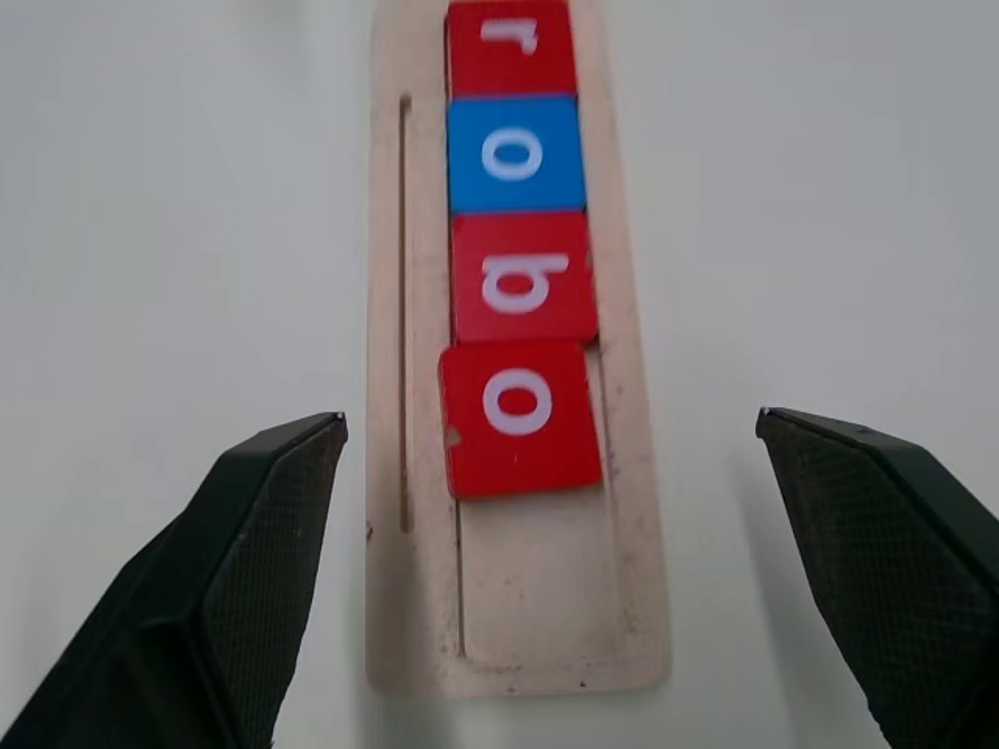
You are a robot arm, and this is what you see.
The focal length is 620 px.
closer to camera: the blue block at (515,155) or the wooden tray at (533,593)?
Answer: The wooden tray
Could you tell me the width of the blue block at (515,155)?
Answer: 31 mm
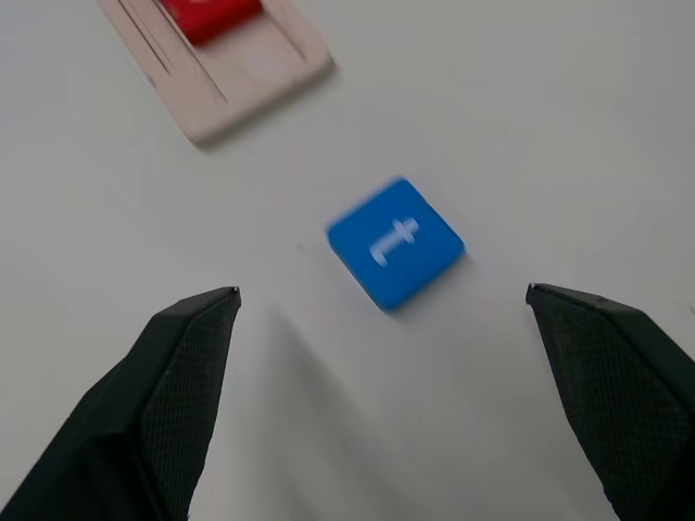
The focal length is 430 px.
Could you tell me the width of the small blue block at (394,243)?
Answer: 32 mm
